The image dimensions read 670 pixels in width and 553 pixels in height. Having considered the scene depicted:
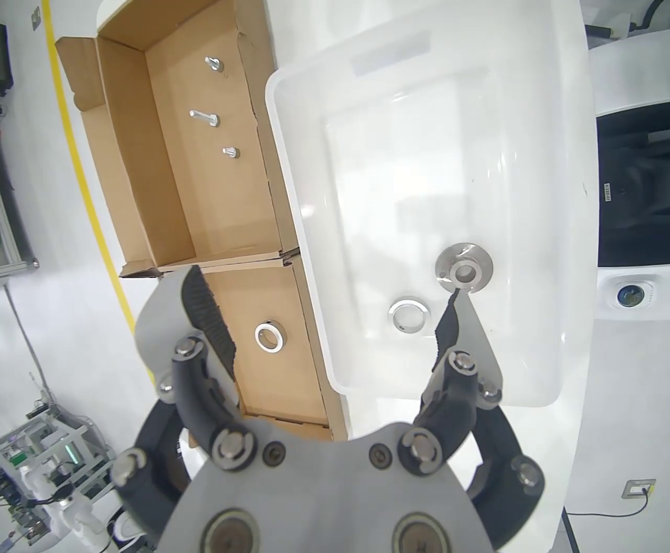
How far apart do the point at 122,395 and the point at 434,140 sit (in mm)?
2932

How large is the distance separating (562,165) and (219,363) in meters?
0.314

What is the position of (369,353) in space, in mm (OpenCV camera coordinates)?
(59, 100, 342)

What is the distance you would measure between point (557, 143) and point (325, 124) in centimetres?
22.6

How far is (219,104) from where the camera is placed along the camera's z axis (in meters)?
0.314

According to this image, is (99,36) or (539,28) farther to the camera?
(99,36)

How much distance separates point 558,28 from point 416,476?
34.4 cm

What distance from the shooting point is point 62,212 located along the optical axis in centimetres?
165.9

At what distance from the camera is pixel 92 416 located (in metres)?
2.527

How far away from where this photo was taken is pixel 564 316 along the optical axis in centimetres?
24.8

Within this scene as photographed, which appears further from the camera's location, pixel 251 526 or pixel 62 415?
pixel 62 415

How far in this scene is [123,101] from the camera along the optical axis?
31.1 cm

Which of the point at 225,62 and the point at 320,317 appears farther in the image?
the point at 225,62

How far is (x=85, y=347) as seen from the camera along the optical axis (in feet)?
6.961

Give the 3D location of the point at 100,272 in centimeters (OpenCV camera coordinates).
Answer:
(-161.3, -5.5, 170.7)

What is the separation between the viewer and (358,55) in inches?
8.27

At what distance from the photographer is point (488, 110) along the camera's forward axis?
223mm
